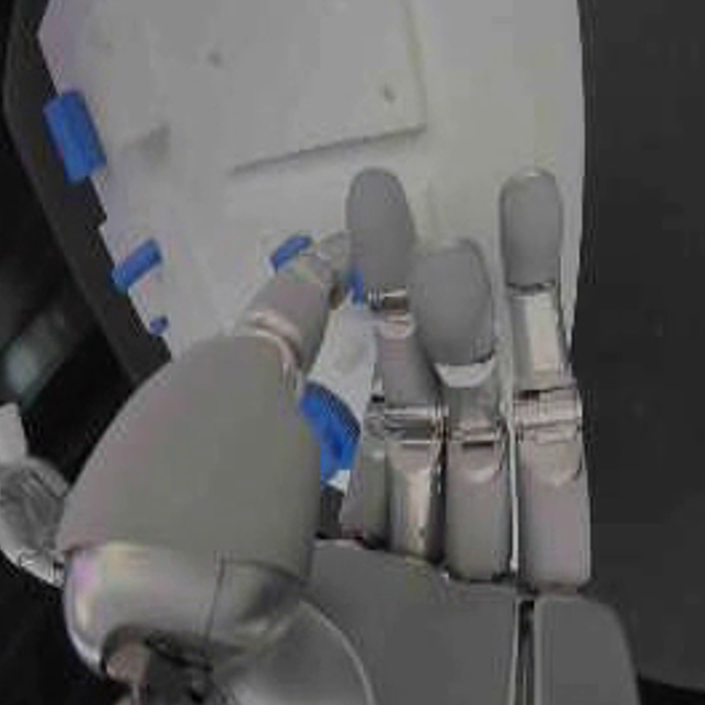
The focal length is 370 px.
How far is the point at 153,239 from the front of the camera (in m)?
0.24

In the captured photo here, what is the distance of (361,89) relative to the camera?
12.3cm

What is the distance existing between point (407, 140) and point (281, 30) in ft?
0.21

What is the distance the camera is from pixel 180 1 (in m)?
0.13

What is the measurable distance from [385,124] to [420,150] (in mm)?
16

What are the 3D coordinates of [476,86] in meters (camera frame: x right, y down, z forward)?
(0.044, -0.073, 0.109)

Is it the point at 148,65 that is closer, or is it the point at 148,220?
the point at 148,65

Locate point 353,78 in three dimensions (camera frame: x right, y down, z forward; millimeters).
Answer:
(2, -83, 122)

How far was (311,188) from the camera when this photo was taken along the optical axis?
0.16 metres

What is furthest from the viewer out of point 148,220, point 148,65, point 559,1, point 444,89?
point 148,220

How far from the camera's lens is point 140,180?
220mm

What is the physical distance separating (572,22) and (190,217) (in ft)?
0.71

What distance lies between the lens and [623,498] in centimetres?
17.6

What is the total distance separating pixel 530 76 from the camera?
9.7cm

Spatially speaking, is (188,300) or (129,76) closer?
(129,76)

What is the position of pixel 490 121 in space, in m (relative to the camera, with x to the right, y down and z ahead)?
(0.049, -0.065, 0.114)

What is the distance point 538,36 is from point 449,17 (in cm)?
2.9

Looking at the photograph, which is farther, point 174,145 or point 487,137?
point 174,145

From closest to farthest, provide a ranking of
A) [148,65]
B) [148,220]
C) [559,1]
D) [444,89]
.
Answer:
1. [559,1]
2. [444,89]
3. [148,65]
4. [148,220]

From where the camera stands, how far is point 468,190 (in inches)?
5.20

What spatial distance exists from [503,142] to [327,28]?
0.240 ft

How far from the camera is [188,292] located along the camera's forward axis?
0.26 meters

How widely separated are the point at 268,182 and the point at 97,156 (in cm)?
17.6
